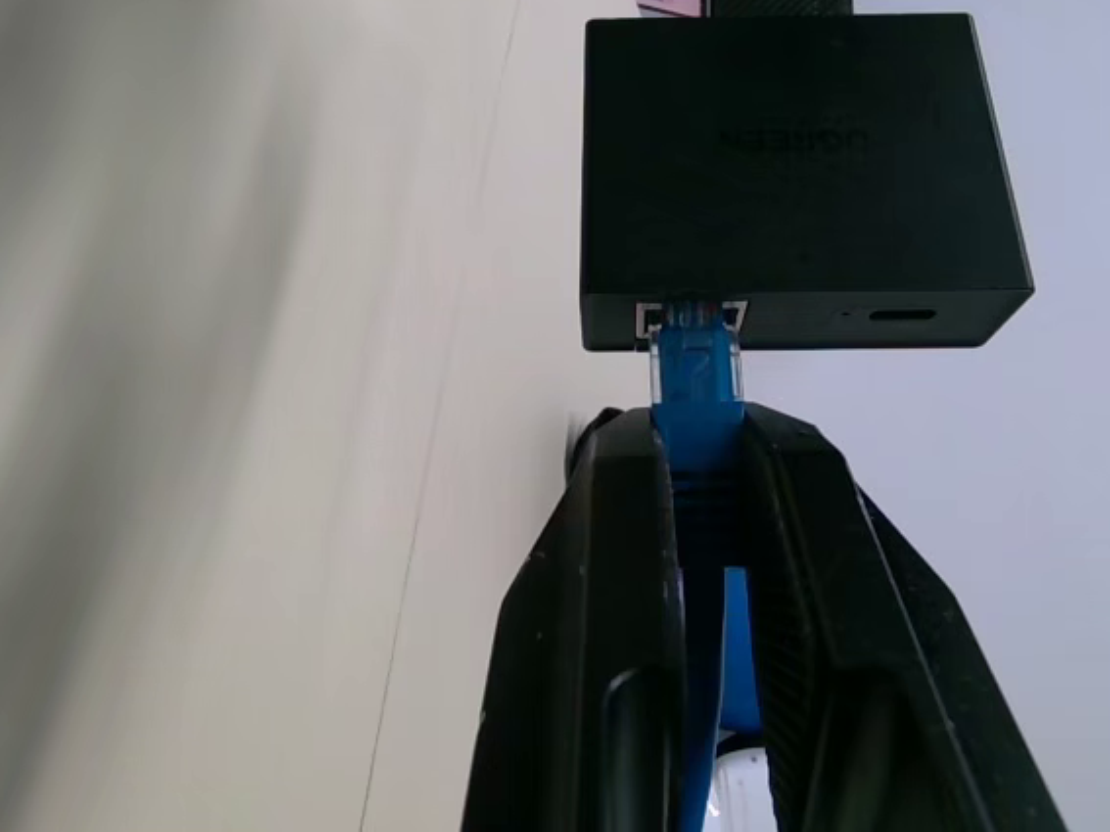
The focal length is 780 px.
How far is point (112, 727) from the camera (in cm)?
16.8
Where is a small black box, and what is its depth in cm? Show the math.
Position in the image: (797, 167)
Endpoints: (584, 186), (1006, 179)
Size in the image = sqrt((1006 - 584)**2 + (186 - 179)**2) = 422 px
Physical size ~ 5.5 cm
Distance = focal length * physical size / size in the image = 780 * 5.5 / 422 = 10.2 cm
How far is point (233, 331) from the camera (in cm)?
21.3
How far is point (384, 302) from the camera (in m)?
0.287
